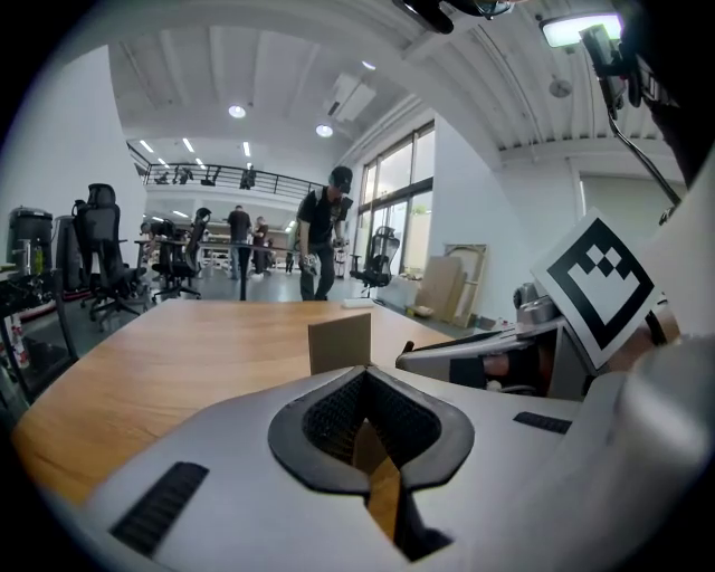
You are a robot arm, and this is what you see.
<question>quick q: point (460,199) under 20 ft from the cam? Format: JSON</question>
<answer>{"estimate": true}</answer>
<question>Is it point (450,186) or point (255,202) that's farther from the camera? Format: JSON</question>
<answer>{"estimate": "point (255,202)"}</answer>
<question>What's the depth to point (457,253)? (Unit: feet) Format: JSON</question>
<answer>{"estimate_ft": 8.1}</answer>
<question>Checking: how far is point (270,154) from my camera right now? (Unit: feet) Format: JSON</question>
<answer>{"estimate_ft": 15.8}</answer>
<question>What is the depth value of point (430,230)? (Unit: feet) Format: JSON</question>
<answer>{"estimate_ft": 9.8}</answer>
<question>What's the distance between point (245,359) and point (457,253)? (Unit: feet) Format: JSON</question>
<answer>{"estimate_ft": 9.5}</answer>
